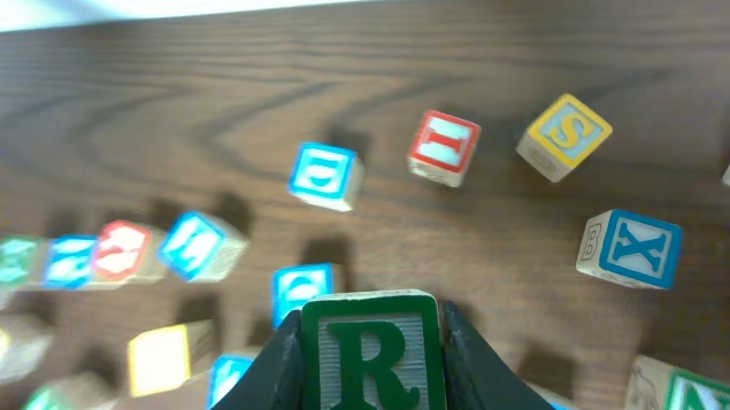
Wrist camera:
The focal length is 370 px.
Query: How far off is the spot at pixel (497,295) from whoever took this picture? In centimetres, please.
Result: 20.8 cm
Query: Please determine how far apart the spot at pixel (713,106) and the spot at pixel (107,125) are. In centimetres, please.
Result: 40.0 cm
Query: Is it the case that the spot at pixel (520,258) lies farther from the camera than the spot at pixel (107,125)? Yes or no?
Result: no
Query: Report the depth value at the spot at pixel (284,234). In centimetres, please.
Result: 23.8 cm
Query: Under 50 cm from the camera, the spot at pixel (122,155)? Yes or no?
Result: yes
